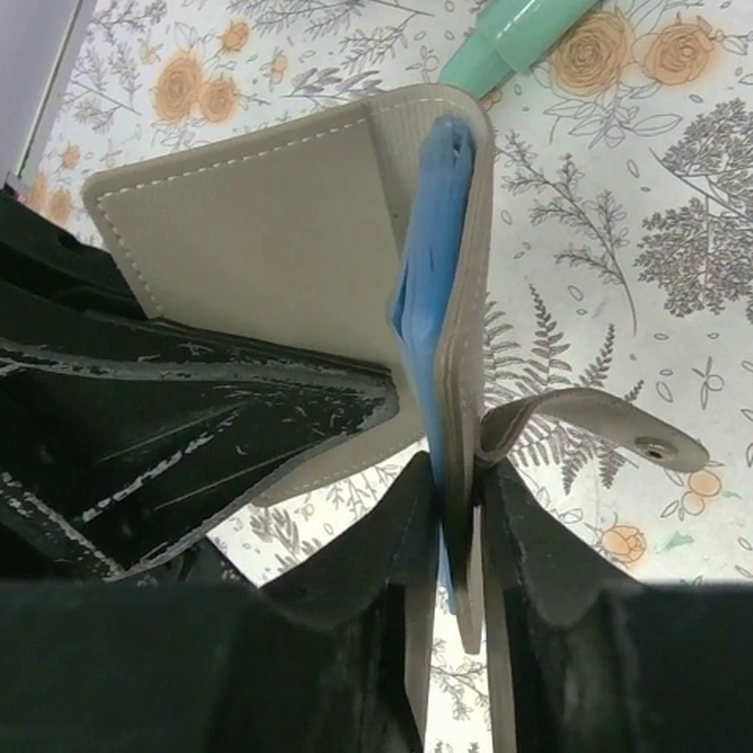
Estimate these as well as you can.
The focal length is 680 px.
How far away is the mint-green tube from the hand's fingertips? 0.229m
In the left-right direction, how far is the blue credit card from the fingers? 0.005m left
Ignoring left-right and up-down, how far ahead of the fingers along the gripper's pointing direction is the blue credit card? 0.011m
